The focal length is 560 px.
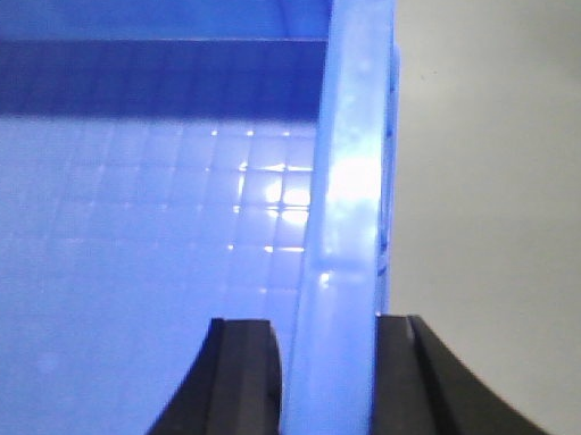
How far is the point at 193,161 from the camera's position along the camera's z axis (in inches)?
12.31

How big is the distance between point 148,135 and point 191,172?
3.6 centimetres

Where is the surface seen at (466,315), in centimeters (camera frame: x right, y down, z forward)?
(36.9, 20.5, 117.8)

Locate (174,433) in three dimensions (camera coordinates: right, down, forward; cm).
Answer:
(-1.6, 3.0, 8.1)

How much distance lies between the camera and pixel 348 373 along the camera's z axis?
3.96 inches

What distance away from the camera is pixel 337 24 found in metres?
0.193

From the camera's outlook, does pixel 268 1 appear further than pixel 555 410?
No

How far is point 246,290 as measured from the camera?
0.277 metres

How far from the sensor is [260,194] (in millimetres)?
307

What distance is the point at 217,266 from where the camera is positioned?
28.7 centimetres

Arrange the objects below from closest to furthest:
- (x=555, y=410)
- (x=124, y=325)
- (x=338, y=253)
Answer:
(x=338, y=253)
(x=124, y=325)
(x=555, y=410)

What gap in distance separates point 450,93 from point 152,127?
126.3 cm

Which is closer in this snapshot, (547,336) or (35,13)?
(35,13)

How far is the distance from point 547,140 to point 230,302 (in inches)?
50.88

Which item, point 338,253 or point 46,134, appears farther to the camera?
point 46,134

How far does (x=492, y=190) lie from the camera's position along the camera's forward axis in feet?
4.315

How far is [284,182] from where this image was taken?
0.974ft

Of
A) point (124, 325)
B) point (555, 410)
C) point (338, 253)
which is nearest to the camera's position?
point (338, 253)

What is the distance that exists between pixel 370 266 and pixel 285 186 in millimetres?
168

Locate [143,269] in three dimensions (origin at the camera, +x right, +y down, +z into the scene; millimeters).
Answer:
(-73, 26, 285)

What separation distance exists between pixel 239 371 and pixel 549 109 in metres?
1.473

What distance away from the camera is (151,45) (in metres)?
0.347

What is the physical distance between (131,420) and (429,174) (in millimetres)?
1191
